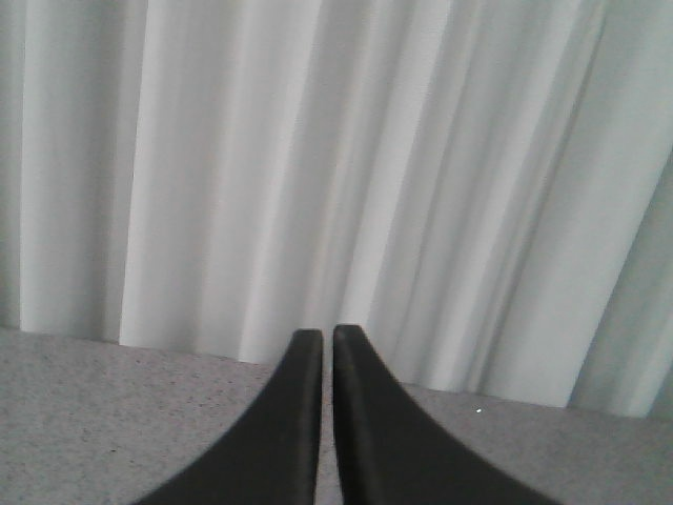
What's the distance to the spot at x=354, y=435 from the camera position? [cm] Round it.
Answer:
Looks like 8 centimeters.
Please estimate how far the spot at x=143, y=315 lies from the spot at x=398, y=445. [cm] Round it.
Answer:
Straight line: 62 centimeters.
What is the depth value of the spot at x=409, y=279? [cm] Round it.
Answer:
It's 68 centimeters away.
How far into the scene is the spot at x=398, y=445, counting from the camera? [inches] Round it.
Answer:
It's roughly 3 inches from the lens.
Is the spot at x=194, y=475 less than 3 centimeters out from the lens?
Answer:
nope
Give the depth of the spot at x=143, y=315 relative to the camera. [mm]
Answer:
Around 645 millimeters.
